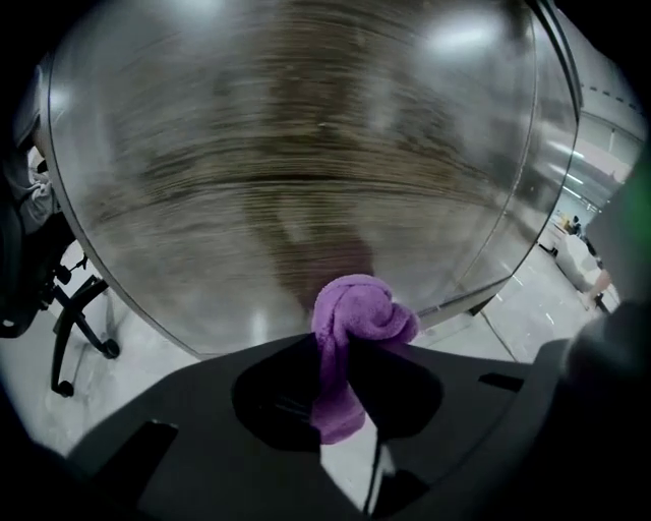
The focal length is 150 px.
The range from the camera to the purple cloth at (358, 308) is 4 inches.
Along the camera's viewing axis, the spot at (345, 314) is 4 inches out.
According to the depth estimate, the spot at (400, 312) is 4 inches from the camera.
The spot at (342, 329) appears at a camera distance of 4 inches.
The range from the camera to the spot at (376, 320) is 4 inches.
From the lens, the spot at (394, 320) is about 4 inches away.
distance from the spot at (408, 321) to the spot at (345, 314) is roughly 2 inches
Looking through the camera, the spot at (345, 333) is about 4 inches away.
